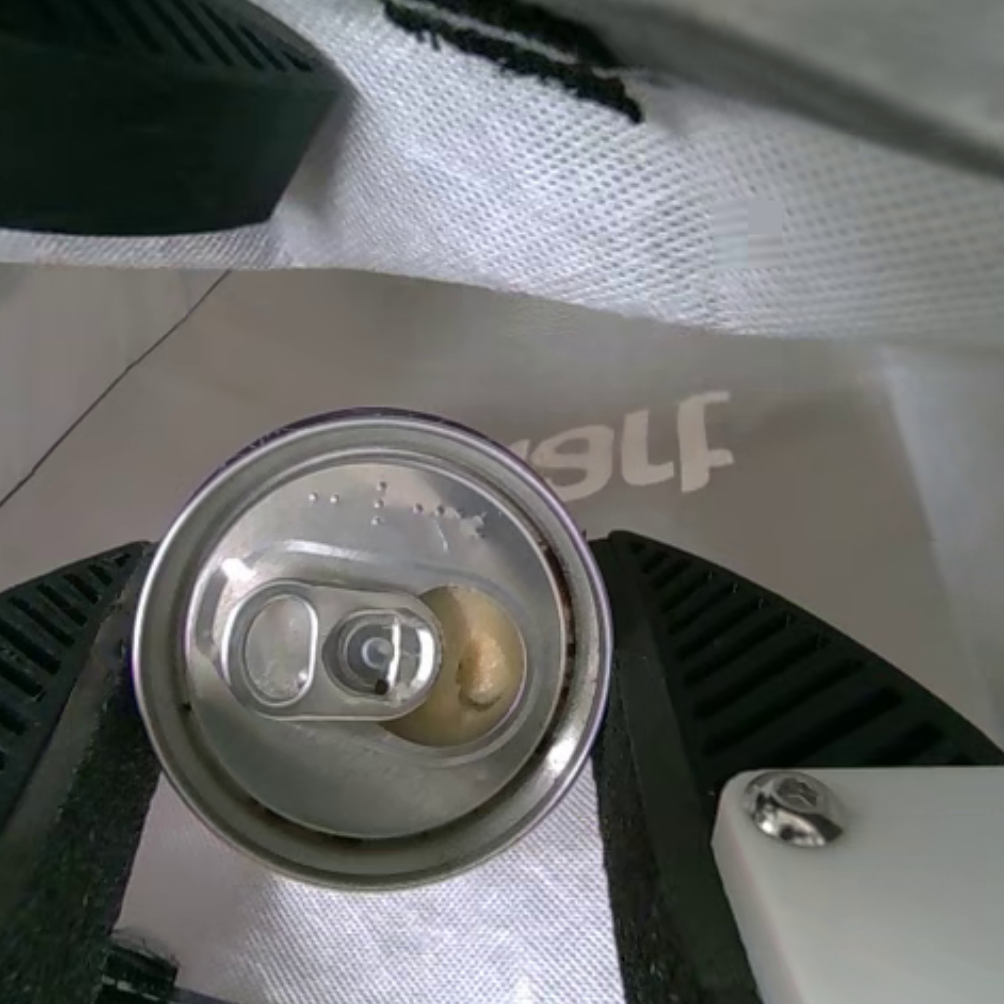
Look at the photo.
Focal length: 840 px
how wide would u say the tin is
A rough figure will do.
About 0.06 m
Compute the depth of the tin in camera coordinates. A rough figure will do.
About 0.09 m
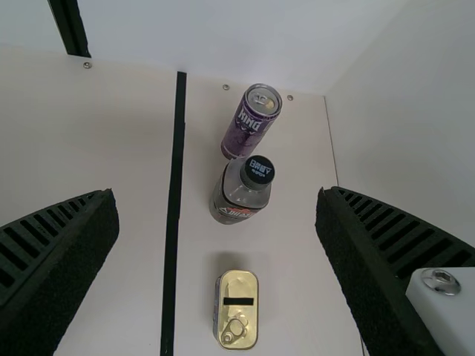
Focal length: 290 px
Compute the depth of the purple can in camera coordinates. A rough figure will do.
About 0.40 m
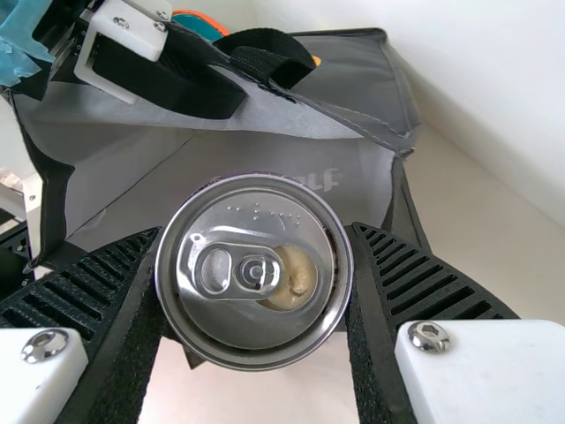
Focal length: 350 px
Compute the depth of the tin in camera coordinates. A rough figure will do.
About 0.10 m
